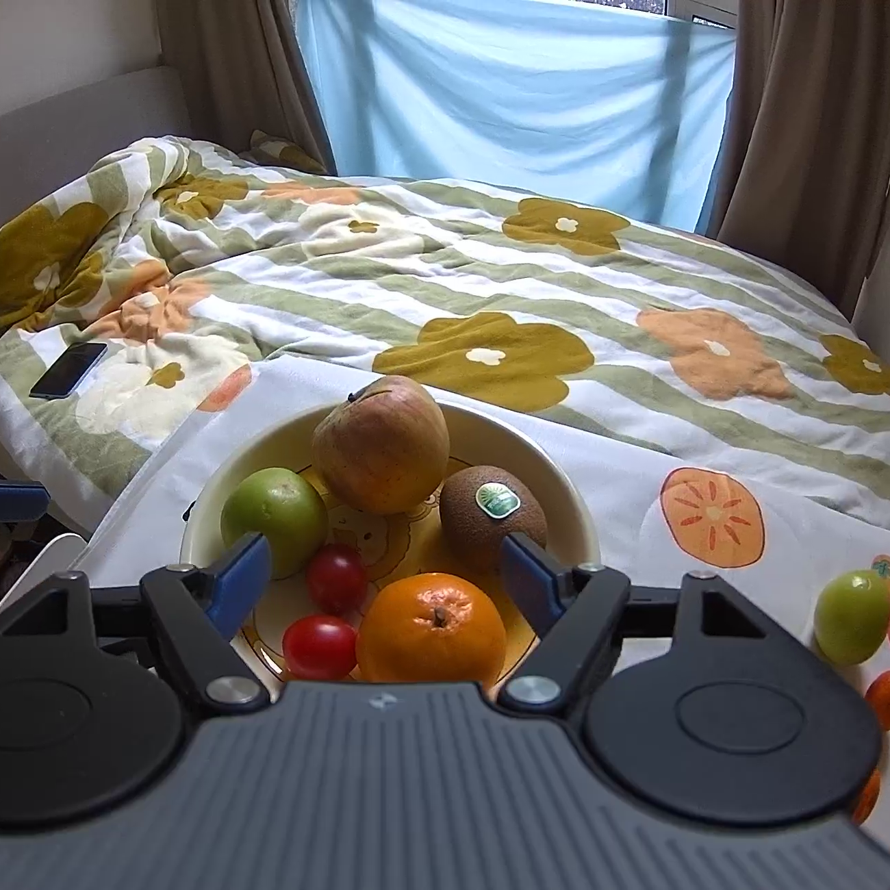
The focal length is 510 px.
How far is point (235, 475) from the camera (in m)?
0.26
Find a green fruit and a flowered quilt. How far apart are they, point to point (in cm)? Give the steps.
Green fruit: at (272, 502), depth ~ 22.3 cm
Flowered quilt: at (193, 257), depth ~ 93.1 cm
Difference across the image ~ 48.3 cm
Depth difference = 93.1 - 22.3 = 70.8 cm
Straight-line distance = sqrt(difference across the image**2 + depth difference**2) = sqrt(48.3**2 + 70.8**2) = 85.7 cm
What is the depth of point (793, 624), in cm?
20.6
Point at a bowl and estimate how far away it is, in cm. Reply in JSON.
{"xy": [402, 545], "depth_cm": 26.0}
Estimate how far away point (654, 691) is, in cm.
5.1
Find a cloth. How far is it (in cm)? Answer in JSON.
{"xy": [604, 106], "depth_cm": 113.3}
